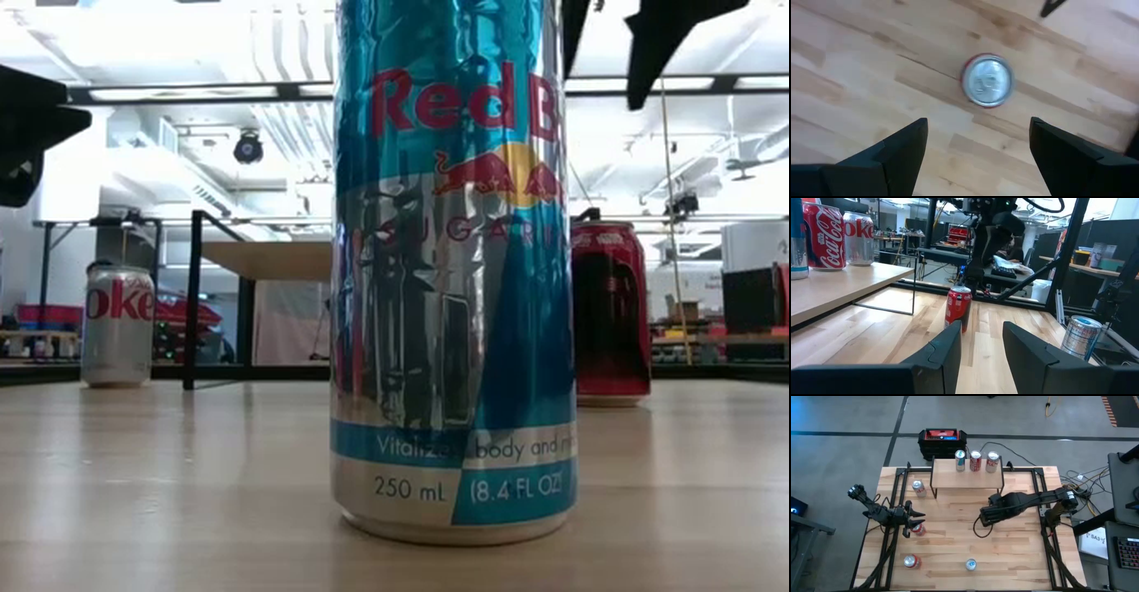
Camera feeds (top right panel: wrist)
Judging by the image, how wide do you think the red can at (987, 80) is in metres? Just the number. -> 0.061
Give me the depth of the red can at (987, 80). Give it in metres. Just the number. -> 0.190
